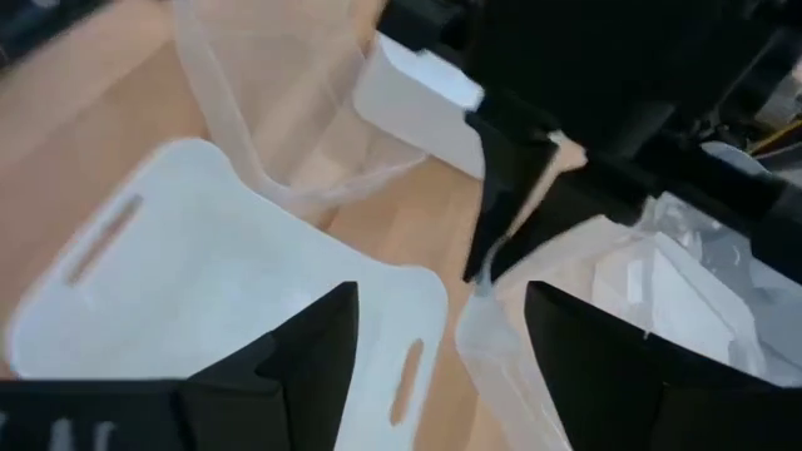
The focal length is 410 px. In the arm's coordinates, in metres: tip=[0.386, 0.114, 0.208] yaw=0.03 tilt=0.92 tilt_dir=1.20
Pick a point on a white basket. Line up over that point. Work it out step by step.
White basket: pixel (268, 50)
Going straight down, the gripper lands at: (274, 376)
Offset right in the picture ≈ -0.046 m
Offset up in the picture ≈ 0.275 m
Picture right, in the arm's axes = (cos(yaw), sin(yaw)) = (cos(0.03), sin(0.03)) = (1.000, 0.030)
Picture up, in the arm's axes = (-sin(yaw), cos(yaw)) = (-0.030, 1.000)
Move = offset right × picture right + offset up × picture up = -0.046 × (1.000, 0.030) + 0.275 × (-0.030, 1.000) = (-0.054, 0.274) m
Target = tip + move = (0.386, 0.114) + (-0.054, 0.274) = (0.332, 0.388) m
Length of the move = √((-0.054)² + 0.274²) = 0.279 m
Lined up before moving (within 0.02 m)? 0.279 ≥ 0.02, so no
